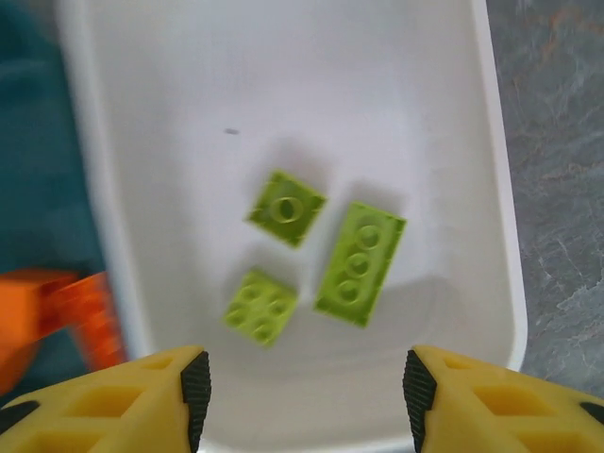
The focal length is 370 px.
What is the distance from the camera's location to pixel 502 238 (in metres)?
0.150

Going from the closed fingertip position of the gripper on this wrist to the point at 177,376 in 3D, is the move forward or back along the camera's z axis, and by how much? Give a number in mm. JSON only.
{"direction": "back", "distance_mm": 20}

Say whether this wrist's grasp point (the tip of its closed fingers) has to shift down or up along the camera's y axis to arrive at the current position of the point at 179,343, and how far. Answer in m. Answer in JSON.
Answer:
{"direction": "down", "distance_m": 0.024}

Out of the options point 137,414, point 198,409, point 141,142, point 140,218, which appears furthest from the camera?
point 141,142

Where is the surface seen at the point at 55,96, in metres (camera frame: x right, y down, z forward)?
(-0.145, -0.073, 0.211)

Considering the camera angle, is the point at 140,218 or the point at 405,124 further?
the point at 405,124

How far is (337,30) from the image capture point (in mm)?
202

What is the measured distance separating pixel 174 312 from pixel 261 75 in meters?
0.135

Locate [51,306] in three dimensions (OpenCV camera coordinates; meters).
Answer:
(-0.140, 0.046, 0.202)

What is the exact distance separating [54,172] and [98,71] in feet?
0.303

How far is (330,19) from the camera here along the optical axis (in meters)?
0.201

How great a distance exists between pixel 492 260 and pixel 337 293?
0.261 ft

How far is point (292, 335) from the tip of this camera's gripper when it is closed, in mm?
126

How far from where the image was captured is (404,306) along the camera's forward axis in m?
0.212

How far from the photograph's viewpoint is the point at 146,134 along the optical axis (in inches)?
7.88

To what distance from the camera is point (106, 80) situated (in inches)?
6.34

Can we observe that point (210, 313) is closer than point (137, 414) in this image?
No

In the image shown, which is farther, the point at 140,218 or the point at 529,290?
the point at 529,290

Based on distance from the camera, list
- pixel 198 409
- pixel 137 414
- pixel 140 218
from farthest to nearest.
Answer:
pixel 140 218 > pixel 198 409 > pixel 137 414

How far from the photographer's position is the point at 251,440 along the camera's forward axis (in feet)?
0.539

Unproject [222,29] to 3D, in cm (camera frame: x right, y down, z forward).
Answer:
(-4.6, -10.7, 20.2)

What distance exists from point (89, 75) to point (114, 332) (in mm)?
136

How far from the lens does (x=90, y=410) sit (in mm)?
68

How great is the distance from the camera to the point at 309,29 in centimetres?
20.3

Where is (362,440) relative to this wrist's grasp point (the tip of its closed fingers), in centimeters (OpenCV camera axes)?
(2.4, 5.8, 6.4)

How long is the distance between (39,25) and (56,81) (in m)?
0.054

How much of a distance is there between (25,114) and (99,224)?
0.251ft
